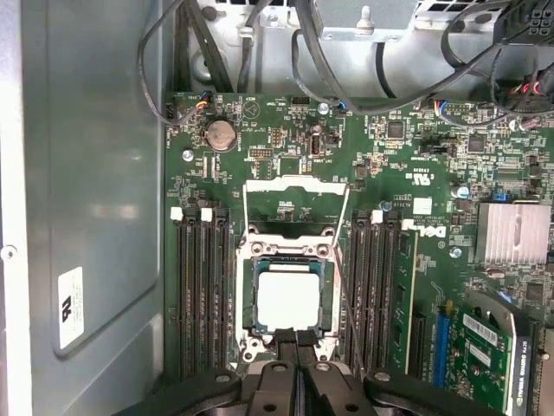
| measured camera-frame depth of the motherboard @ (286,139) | 24.5 centimetres |
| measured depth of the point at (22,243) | 10.1 centimetres |
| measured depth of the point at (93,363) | 16.3 centimetres |
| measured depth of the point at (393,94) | 24.4 centimetres |
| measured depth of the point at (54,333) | 13.2 centimetres |
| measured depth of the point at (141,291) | 21.8 centimetres |
